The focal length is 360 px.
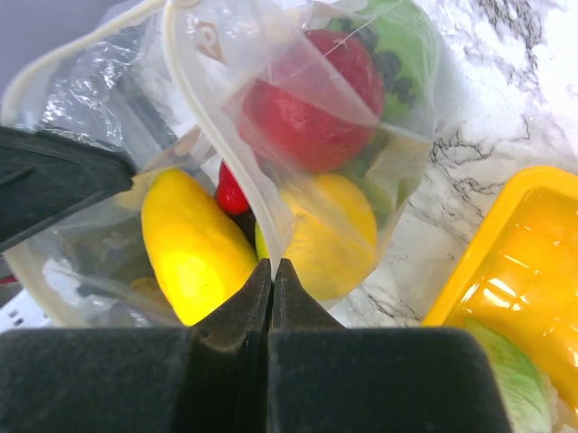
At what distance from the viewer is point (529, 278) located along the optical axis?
260mm

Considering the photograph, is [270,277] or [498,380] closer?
[270,277]

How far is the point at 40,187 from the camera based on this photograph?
0.140 m

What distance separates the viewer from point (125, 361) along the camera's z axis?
1.25 inches

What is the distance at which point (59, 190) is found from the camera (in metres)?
0.143

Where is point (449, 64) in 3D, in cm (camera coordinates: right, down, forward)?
(12.1, -11.8, 26.8)

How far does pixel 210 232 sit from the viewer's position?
196mm

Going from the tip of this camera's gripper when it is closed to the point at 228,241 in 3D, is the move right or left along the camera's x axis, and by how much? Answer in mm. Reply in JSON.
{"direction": "left", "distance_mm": 28}

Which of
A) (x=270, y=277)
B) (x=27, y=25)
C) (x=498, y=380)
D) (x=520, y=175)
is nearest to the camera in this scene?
(x=270, y=277)

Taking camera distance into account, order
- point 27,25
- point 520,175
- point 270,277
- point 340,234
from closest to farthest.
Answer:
1. point 270,277
2. point 340,234
3. point 520,175
4. point 27,25

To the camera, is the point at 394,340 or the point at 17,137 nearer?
the point at 394,340

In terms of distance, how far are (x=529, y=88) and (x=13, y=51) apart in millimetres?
547

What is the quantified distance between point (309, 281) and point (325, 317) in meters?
0.088

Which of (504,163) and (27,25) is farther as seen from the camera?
(27,25)

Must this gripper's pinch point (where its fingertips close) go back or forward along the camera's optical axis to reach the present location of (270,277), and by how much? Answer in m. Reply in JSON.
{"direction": "back", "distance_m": 0.029}

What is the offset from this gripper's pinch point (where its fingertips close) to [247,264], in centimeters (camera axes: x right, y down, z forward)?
(-1.8, 0.5, 4.2)

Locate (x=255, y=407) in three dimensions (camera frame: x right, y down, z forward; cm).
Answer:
(-0.6, 3.4, 6.3)

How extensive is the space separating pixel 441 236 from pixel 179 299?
21.3 cm

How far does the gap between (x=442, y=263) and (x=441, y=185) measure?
0.216 feet

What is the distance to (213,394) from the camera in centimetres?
4.6

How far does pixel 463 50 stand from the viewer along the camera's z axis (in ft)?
0.858

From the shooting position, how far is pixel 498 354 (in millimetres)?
244

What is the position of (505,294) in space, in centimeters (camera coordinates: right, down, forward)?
(16.5, 5.9, 27.1)

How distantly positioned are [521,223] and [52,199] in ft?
0.951

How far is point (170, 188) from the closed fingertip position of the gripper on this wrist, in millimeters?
94

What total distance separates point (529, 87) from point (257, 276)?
0.798 feet

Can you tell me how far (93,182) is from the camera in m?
0.144
